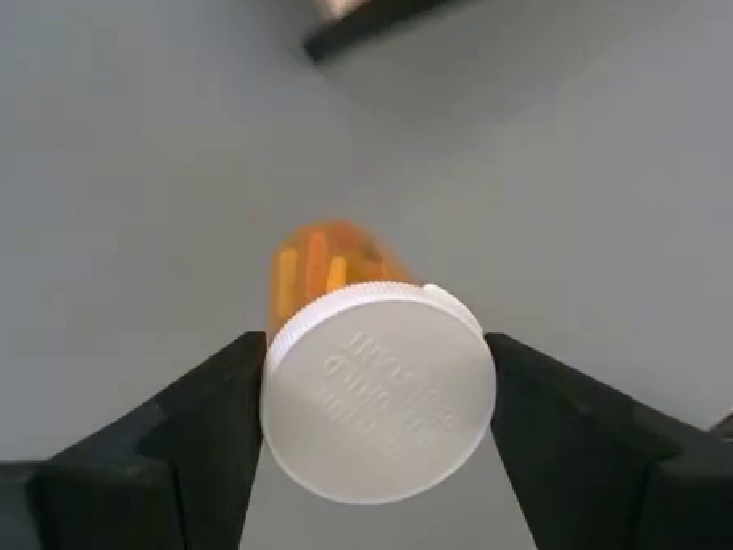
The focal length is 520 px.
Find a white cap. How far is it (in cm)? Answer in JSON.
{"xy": [379, 370], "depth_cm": 8.9}
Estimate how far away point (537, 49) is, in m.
0.213
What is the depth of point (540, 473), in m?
0.081
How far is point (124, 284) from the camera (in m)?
0.179
